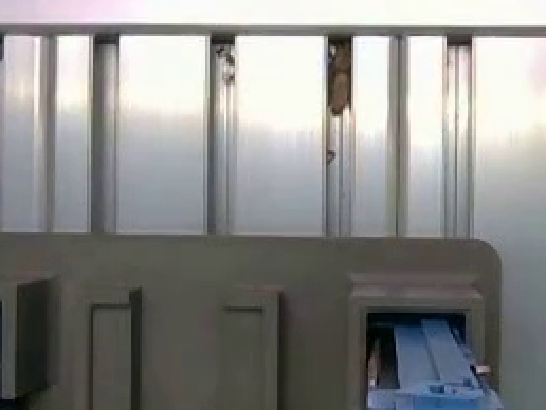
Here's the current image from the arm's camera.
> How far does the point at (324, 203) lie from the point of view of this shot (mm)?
about 281 mm
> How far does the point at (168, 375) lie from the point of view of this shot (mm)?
about 279 mm
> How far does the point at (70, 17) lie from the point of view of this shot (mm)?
about 294 mm
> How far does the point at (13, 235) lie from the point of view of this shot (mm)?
about 289 mm
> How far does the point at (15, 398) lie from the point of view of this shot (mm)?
about 265 mm
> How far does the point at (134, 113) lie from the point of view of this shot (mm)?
about 292 mm
